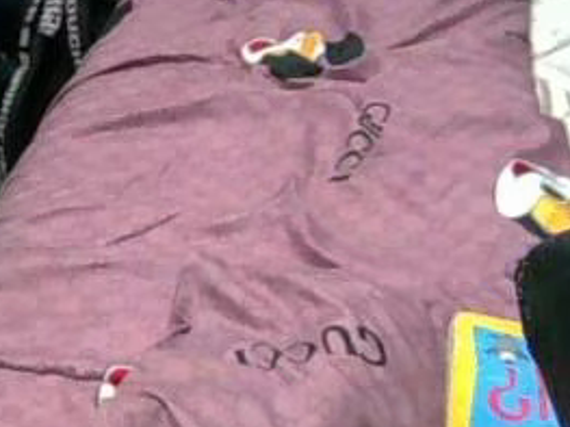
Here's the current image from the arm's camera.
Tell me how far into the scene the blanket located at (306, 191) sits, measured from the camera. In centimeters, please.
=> 71.8 centimetres
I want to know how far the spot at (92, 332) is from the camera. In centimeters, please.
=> 59.1 centimetres
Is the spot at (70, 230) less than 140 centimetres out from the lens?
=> Yes
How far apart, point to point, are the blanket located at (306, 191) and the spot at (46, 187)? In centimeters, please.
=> 22.7 centimetres
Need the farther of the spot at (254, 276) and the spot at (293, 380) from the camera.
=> The spot at (254, 276)
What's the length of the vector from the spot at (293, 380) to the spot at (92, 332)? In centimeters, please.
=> 16.7 centimetres
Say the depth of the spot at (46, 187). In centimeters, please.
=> 75.4 centimetres
